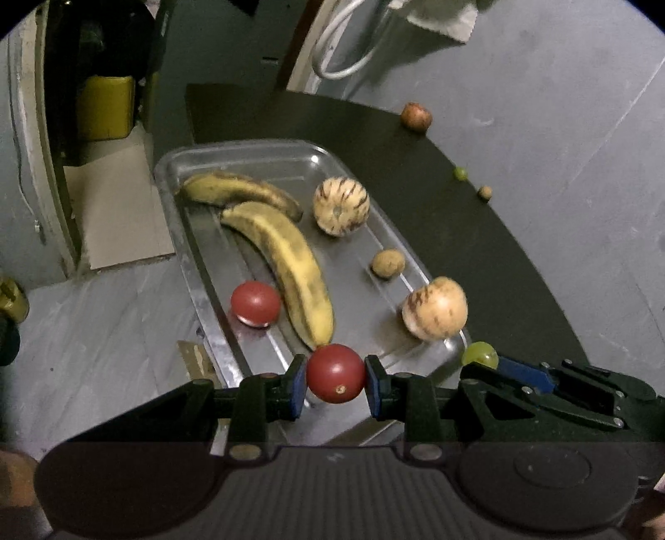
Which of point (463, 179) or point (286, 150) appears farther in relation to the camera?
point (463, 179)

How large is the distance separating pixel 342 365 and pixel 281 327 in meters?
0.089

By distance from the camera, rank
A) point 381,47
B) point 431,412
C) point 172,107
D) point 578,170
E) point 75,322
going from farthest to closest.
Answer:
point 172,107 > point 75,322 > point 381,47 > point 578,170 > point 431,412

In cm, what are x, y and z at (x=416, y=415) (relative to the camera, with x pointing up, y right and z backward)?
(-3.5, 2.2, -7.8)

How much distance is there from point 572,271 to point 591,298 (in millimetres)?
57

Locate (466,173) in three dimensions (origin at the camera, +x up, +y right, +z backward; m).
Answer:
(0.207, 0.240, -0.497)

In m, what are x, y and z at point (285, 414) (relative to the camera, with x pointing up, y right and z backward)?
(-0.044, -0.017, -0.099)

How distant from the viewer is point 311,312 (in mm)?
191

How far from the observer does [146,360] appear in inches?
31.07

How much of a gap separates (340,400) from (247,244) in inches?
6.05

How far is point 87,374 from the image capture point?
67.3 cm

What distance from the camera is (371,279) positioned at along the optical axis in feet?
0.896

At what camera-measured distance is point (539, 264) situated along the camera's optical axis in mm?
454

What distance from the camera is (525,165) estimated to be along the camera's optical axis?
0.435 m

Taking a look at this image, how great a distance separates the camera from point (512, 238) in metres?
0.476

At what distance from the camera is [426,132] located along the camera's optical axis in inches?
23.19

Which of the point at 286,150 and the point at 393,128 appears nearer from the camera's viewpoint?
the point at 286,150

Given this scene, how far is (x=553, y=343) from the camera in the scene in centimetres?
35.3

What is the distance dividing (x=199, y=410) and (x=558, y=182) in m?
0.558

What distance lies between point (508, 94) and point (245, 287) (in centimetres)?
56.1

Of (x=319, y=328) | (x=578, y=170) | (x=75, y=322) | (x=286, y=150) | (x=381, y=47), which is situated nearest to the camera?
(x=319, y=328)

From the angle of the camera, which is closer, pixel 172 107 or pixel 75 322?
pixel 75 322

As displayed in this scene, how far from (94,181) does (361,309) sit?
56.27 inches
